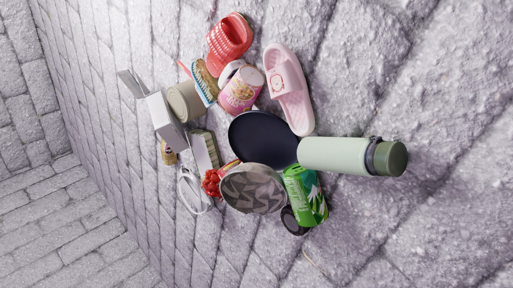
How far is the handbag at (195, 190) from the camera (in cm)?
136.6
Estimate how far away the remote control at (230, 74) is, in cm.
95.8
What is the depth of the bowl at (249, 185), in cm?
96.9
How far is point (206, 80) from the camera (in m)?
1.05
